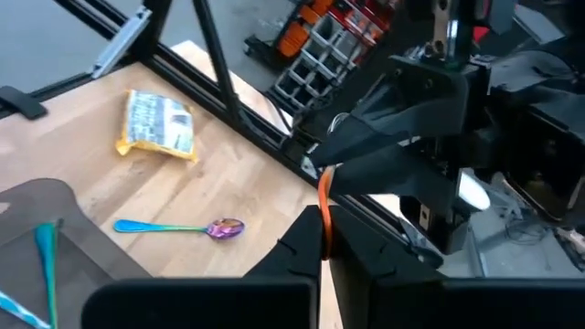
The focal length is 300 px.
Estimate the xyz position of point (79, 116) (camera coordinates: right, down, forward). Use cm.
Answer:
(-32.6, -7.6, 44.5)

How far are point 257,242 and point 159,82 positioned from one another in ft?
1.223

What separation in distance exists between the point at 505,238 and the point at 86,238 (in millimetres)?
3313

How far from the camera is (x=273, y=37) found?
2652 millimetres

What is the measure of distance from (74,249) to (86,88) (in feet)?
0.926

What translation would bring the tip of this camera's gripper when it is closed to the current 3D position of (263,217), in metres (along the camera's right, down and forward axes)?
(-0.064, 0.071, 0.418)

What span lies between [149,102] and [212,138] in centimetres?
12.7

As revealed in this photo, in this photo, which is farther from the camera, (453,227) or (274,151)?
(274,151)

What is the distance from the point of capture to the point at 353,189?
175 mm

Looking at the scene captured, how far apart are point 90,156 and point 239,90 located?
0.375m

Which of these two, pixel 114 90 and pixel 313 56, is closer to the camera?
pixel 114 90

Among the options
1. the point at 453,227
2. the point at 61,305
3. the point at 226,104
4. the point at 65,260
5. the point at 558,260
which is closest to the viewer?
the point at 453,227

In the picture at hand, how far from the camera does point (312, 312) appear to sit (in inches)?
1.41

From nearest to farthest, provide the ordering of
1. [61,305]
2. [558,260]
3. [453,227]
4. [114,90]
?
1. [453,227]
2. [61,305]
3. [114,90]
4. [558,260]

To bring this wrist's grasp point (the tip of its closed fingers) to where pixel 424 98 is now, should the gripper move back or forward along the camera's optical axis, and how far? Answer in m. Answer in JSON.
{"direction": "forward", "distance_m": 0.046}

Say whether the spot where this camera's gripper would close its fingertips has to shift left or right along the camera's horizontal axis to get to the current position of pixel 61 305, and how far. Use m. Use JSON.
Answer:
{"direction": "left", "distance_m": 0.251}

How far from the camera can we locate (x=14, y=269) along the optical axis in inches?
11.77

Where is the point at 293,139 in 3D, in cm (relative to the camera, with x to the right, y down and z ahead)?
(0.0, -5.7, 62.0)

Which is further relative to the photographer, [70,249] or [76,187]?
[76,187]

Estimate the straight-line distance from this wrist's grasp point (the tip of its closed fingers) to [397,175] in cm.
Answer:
8.6

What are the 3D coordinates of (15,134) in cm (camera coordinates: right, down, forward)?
(-36.0, -4.1, 37.7)

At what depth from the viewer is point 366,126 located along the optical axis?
16.3 centimetres

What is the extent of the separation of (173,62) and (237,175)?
0.948ft

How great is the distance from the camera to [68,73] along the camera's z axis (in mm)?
480

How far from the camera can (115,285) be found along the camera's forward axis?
0.035 m

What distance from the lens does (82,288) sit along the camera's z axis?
1.049ft

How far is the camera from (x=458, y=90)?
142 mm
